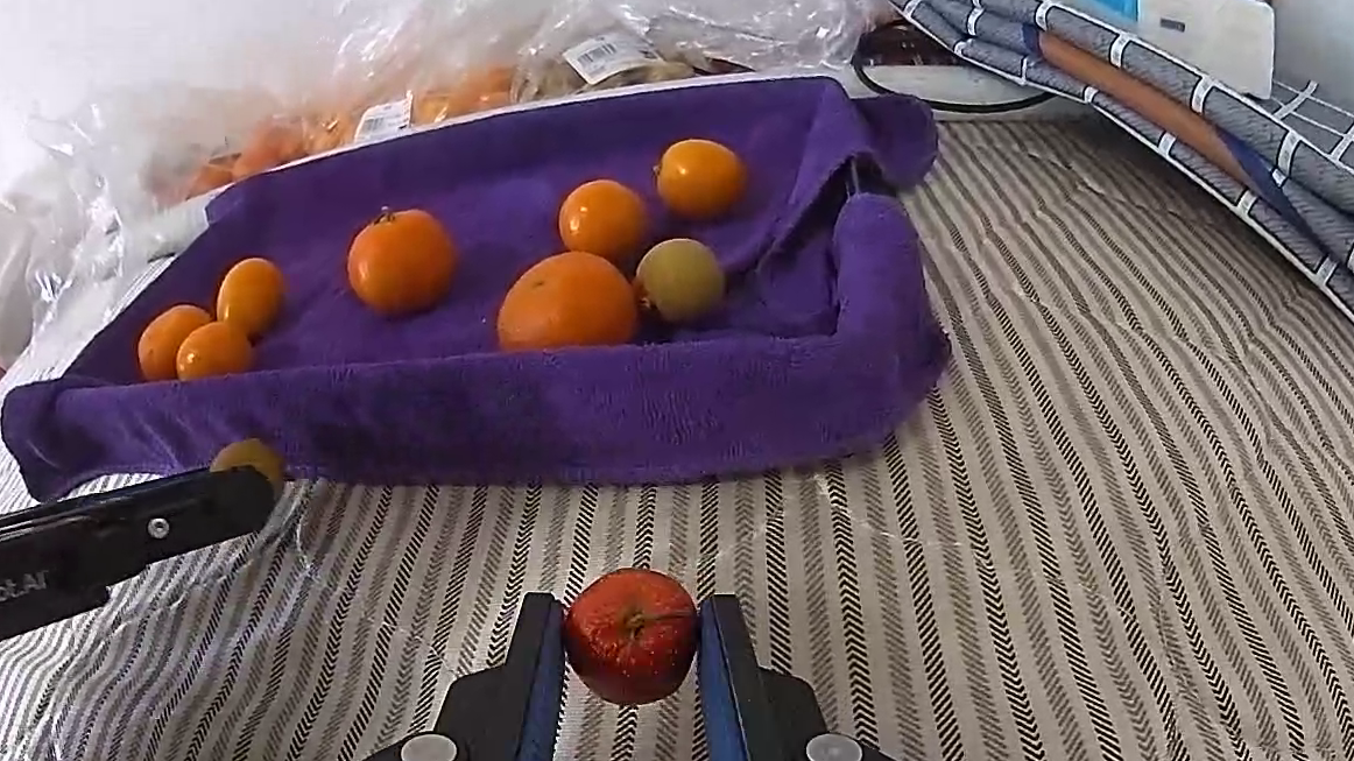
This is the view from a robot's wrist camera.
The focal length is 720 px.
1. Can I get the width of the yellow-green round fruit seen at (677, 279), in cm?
2.5 cm.
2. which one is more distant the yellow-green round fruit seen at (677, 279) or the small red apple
The yellow-green round fruit.
